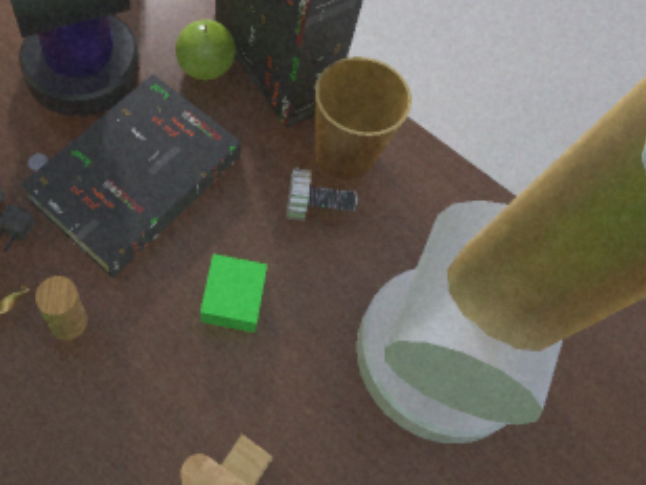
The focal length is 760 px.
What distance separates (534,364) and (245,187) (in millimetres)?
321

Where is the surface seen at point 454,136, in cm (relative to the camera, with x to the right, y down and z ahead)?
(29.5, -24.3, 176.5)

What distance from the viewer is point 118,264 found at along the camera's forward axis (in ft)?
2.165

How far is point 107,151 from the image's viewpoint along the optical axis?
69.3 centimetres

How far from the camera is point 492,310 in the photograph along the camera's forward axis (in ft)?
1.619

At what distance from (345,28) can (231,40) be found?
0.460 feet

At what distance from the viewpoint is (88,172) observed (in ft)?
2.234

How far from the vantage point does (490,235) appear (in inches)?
19.01

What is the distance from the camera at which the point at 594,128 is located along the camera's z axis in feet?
1.278

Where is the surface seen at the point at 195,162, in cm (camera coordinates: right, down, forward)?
(-12.0, -7.6, 70.2)

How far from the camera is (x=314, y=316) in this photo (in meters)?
0.686

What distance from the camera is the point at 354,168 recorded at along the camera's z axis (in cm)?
72.3

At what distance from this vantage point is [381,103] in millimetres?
721

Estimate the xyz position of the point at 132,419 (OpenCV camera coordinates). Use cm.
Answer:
(-15.7, 14.5, 62.6)

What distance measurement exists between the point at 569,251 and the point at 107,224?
40.6cm
